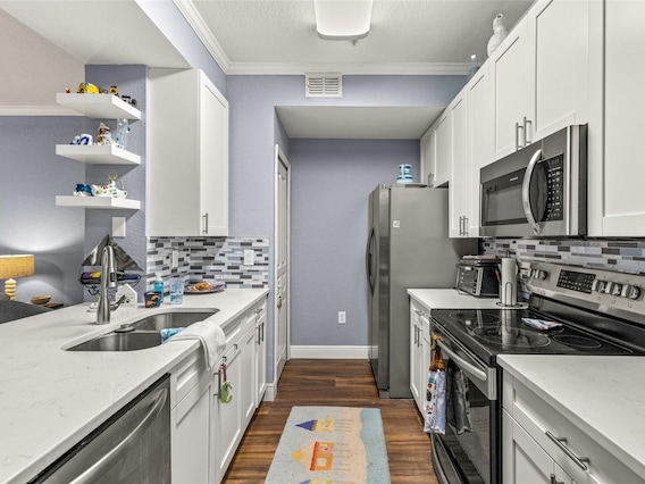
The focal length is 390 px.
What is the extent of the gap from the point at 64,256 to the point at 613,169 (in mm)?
4778

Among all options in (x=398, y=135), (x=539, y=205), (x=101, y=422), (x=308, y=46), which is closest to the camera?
(x=101, y=422)

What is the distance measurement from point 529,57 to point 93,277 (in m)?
2.46

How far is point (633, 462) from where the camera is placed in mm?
683

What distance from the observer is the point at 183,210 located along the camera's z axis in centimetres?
241

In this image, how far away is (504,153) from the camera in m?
1.97

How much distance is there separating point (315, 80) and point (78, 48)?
158 cm

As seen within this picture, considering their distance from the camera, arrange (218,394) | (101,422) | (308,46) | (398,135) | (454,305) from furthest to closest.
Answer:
(398,135), (308,46), (454,305), (218,394), (101,422)

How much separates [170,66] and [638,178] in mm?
2390

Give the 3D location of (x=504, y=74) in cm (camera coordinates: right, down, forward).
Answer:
(96, -88, 198)

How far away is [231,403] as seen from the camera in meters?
2.06

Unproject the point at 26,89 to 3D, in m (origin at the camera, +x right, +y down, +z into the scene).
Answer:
(-2.70, -1.40, 3.62)

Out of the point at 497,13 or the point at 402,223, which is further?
the point at 402,223

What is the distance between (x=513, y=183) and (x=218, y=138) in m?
1.99

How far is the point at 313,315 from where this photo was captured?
13.3ft

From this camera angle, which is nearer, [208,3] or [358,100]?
[208,3]

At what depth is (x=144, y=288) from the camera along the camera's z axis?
235 centimetres

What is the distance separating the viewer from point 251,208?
10.1ft

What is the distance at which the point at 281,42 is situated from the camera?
2723mm

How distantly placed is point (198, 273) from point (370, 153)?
2.12m

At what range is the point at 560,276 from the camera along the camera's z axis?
1778 millimetres

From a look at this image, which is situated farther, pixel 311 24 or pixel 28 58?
pixel 28 58

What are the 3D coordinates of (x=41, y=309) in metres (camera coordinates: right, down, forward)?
(-1.59, 0.38, 2.25)
